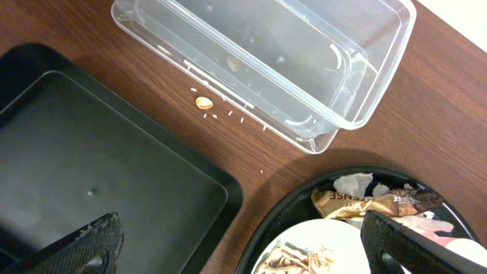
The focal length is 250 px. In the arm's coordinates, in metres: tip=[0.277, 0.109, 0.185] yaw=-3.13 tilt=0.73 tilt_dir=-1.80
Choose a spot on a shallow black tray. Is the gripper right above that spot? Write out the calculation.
Shallow black tray: at (294, 210)
Spot straight below the gripper: (206, 209)
Gap right in the image ≈ 0.106 m
Gap up in the image ≈ 0.000 m
Image right, in the arm's axes = (cos(yaw), sin(yaw)) = (cos(-3.13), sin(-3.13)) = (-1.000, -0.012)
Image up, in the arm's axes = (-sin(yaw), cos(yaw)) = (0.012, -1.000)
Move = gap right × image right + gap up × image up = 0.106 × (-1.000, -0.012) + 0.000 × (0.012, -1.000) = (-0.106, -0.001) m
New position = tip + move = (0.277, 0.109) + (-0.106, -0.001) = (0.171, 0.108) m
Distance to move = √((-0.106)² + (-0.001)²) = 0.106 m
Lined up (within 0.02 m)? 0.106 ≥ 0.02, so no
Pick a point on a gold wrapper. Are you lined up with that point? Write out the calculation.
Gold wrapper: at (405, 202)
Spot straight below the gripper: (206, 209)
Gap right in the image ≈ 0.225 m
Gap up in the image ≈ 0.010 m
Image right, in the arm's axes = (cos(yaw), sin(yaw)) = (cos(-3.13), sin(-3.13)) = (-1.000, -0.012)
Image up, in the arm's axes = (-sin(yaw), cos(yaw)) = (0.012, -1.000)
Move = gap right × image right + gap up × image up = 0.225 × (-1.000, -0.012) + 0.010 × (0.012, -1.000) = (-0.225, -0.013) m
New position = tip + move = (0.277, 0.109) + (-0.225, -0.013) = (0.052, 0.096) m
Distance to move = √((-0.225)² + (-0.013)²) = 0.225 m
Lined up (within 0.02 m)? 0.225 ≥ 0.02, so no
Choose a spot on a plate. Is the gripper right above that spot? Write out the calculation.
Plate: at (318, 233)
Spot straight below the gripper: (206, 209)
Gap right in the image ≈ 0.128 m
Gap up in the image ≈ -0.025 m
Image right, in the arm's axes = (cos(yaw), sin(yaw)) = (cos(-3.13), sin(-3.13)) = (-1.000, -0.012)
Image up, in the arm's axes = (-sin(yaw), cos(yaw)) = (0.012, -1.000)
Move = gap right × image right + gap up × image up = 0.128 × (-1.000, -0.012) + (-0.025) × (0.012, -1.000) = (-0.128, 0.023) m
New position = tip + move = (0.277, 0.109) + (-0.128, 0.023) = (0.149, 0.132) m
Distance to move = √((-0.128)² + 0.023²) = 0.130 m
Lined up (within 0.02 m)? 0.130 ≥ 0.02, so no
